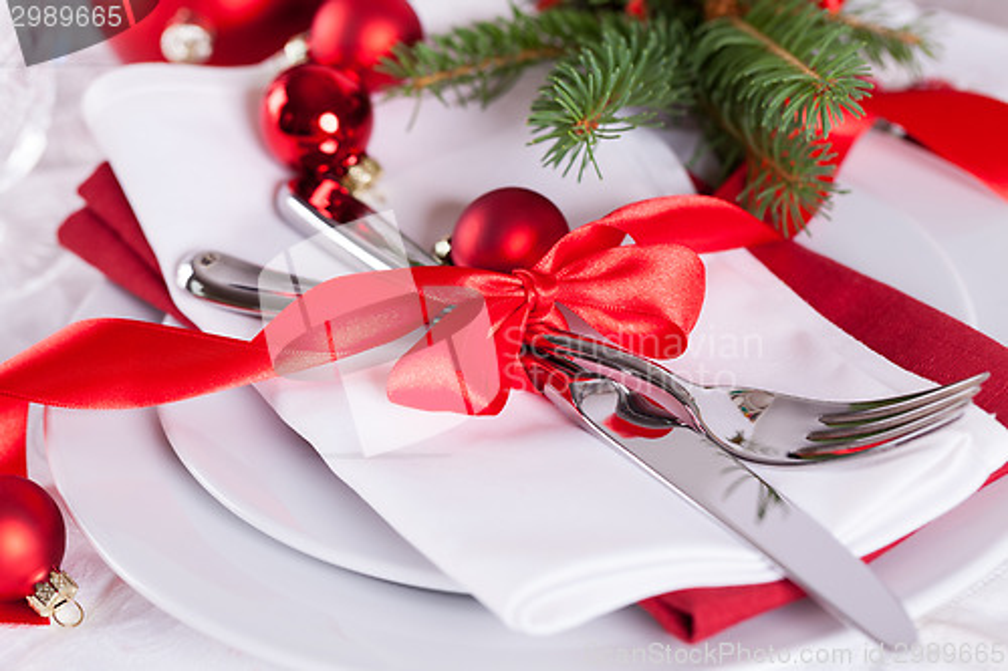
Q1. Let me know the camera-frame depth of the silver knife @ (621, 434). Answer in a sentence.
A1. From where the picture was taken, the silver knife @ (621, 434) is about 37.5cm away.

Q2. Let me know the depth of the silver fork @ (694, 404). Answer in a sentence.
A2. From where the picture was taken, the silver fork @ (694, 404) is about 37.9cm away.

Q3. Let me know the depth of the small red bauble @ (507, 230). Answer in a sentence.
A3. From where the picture was taken, the small red bauble @ (507, 230) is about 42.0cm away.

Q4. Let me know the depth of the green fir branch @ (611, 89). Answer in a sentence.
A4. From where the picture was taken, the green fir branch @ (611, 89) is about 44.1cm away.

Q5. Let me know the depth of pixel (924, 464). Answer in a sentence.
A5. From where the picture was taken, pixel (924, 464) is about 36.2cm away.

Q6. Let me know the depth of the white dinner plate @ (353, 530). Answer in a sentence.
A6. From where the picture was taken, the white dinner plate @ (353, 530) is about 37.1cm away.

